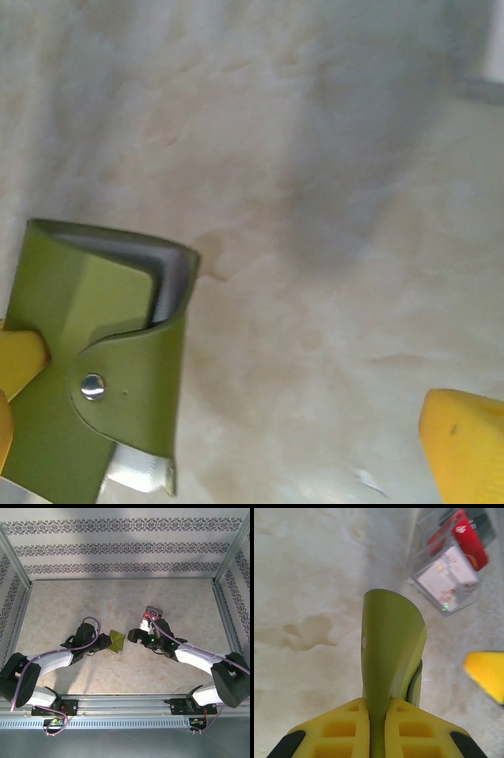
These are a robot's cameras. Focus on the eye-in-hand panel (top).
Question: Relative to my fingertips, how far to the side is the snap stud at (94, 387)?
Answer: Just about 4.6 centimeters to the left.

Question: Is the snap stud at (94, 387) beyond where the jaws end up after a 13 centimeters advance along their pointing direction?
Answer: No.

